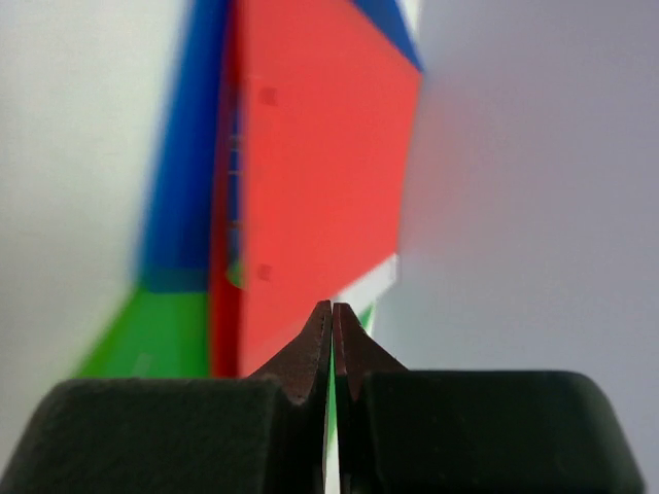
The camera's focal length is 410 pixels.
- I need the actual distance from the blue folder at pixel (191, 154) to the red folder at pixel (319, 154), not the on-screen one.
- 9.9 cm.
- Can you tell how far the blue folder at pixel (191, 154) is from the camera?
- 17.3 cm.
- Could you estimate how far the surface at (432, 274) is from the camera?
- 47.2 cm.
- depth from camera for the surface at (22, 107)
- 11.5 cm.
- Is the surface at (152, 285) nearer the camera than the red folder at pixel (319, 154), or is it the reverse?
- The surface at (152, 285).
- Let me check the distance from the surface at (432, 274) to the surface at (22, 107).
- 41.7 cm.
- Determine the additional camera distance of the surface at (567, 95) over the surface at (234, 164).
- 20.8 cm.
